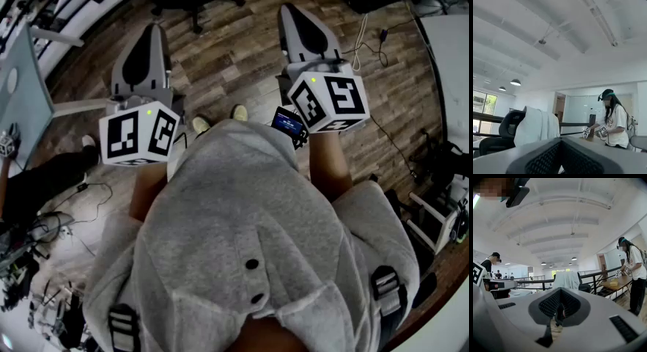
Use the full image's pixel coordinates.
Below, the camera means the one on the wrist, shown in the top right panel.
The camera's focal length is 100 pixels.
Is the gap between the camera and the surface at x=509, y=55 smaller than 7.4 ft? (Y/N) N.
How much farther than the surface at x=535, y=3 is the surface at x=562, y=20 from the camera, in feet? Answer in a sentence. My estimate is 1.7 ft.
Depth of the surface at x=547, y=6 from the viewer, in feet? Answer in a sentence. The surface at x=547, y=6 sits about 7.0 ft away.
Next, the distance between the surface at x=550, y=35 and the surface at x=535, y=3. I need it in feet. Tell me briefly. About 4.1 ft.
